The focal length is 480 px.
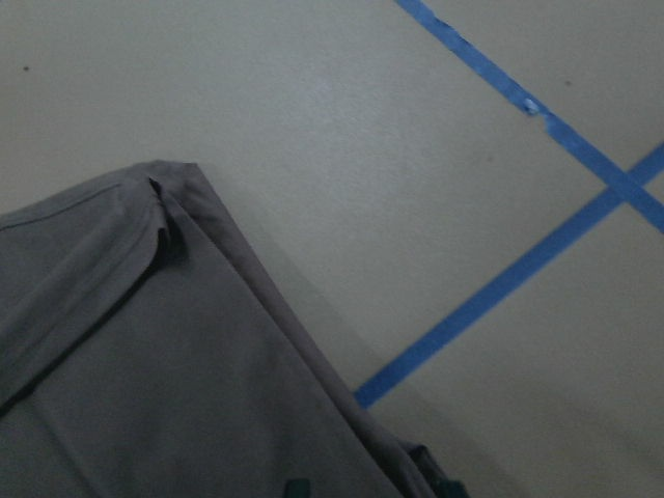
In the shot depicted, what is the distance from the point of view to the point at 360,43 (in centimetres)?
28.1

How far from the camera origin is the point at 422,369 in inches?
8.66

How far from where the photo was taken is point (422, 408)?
215mm

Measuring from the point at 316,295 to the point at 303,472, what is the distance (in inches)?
3.23

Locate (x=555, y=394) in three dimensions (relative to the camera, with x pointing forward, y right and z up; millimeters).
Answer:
(205, 95, -63)

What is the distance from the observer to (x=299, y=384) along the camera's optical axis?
0.734ft

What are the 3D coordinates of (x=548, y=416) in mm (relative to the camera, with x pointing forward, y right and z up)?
(203, 91, -72)

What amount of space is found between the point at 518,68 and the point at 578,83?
3.0 cm

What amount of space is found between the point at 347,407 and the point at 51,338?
6.92 inches

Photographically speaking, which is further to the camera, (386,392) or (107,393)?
(107,393)

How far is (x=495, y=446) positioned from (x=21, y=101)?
0.366 m

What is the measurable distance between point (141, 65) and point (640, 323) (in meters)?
0.320

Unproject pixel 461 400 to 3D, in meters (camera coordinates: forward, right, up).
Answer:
(0.212, 0.057, -0.068)

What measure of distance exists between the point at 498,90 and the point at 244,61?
0.500 feet

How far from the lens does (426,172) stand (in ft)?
0.812

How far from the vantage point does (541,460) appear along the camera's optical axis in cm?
19.9

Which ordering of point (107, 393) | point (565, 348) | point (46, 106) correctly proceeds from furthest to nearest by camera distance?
point (46, 106)
point (107, 393)
point (565, 348)

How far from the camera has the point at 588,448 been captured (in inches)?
7.72

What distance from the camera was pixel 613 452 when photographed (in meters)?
0.194

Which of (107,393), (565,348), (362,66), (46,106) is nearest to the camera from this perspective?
(565,348)

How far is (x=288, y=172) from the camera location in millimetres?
267

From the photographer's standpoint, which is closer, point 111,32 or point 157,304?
point 157,304
